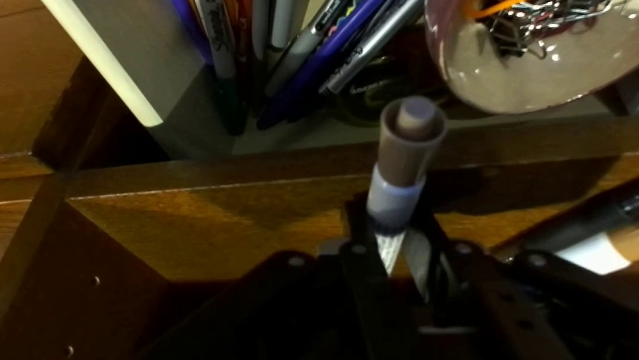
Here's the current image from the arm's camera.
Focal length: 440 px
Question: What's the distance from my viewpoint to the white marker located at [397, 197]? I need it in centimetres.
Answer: 13.7 centimetres

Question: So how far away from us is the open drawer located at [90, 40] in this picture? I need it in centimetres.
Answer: 17.9 centimetres

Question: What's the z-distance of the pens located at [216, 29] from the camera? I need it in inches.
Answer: 9.0 inches

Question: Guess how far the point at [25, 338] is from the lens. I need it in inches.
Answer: 6.4 inches

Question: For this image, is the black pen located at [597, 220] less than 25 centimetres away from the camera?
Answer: yes

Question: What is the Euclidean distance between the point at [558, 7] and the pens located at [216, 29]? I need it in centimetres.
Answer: 15.9 centimetres

